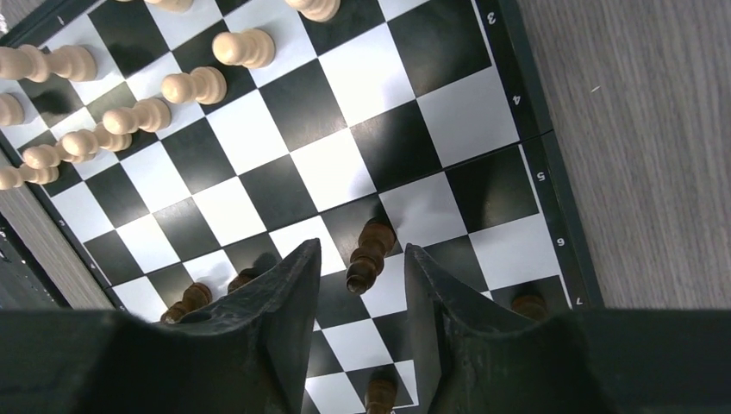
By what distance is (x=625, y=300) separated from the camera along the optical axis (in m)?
0.182

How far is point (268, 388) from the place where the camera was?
7.2 centimetres

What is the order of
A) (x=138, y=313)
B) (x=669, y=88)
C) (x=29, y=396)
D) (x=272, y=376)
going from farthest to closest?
(x=138, y=313) → (x=669, y=88) → (x=272, y=376) → (x=29, y=396)

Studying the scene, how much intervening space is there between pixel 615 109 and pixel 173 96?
7.08 inches

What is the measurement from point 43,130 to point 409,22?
0.673 ft

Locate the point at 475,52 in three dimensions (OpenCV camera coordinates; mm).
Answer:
(41, -60, 142)

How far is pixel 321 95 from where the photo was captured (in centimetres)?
16.1

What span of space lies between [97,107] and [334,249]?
0.464 feet

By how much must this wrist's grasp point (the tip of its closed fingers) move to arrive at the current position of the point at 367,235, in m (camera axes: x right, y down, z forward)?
(0.003, -0.005, 0.020)

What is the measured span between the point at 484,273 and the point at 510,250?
0.67 inches

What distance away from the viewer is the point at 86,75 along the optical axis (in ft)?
0.586

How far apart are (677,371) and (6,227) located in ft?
1.211

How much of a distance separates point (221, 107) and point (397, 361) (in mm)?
161

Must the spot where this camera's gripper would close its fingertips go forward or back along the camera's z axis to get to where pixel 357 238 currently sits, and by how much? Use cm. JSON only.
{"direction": "forward", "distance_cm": 3.4}

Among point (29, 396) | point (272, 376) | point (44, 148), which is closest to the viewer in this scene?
point (29, 396)

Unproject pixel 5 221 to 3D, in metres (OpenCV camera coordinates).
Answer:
(-0.257, 0.009, 0.262)

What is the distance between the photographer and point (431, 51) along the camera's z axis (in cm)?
14.5

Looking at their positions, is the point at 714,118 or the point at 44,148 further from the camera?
the point at 44,148

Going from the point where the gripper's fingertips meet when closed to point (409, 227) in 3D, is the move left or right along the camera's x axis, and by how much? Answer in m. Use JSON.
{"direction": "right", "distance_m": 0.023}

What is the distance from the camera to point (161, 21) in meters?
0.165

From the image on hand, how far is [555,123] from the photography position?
0.160 m

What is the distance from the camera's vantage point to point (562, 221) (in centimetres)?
15.9

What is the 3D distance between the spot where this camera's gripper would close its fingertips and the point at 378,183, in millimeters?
36

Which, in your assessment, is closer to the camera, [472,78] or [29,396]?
[29,396]

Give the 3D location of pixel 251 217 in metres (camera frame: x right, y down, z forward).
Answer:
(-0.060, 0.005, 0.193)

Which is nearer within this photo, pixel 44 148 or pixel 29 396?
pixel 29 396

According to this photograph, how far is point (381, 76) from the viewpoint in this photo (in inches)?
6.02
